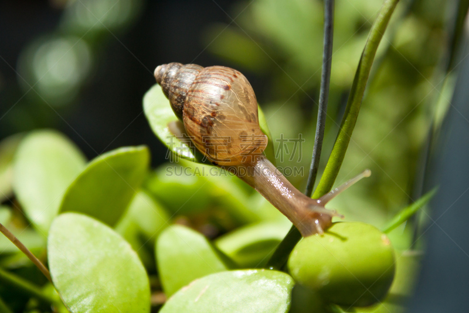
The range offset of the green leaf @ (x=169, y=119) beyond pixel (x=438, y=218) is 4 cm.
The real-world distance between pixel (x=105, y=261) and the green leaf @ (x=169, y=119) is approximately 3 cm.
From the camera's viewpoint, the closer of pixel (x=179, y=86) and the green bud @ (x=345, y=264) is the green bud @ (x=345, y=264).
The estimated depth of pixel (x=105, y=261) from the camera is 8 cm.
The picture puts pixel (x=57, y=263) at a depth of 8 cm.
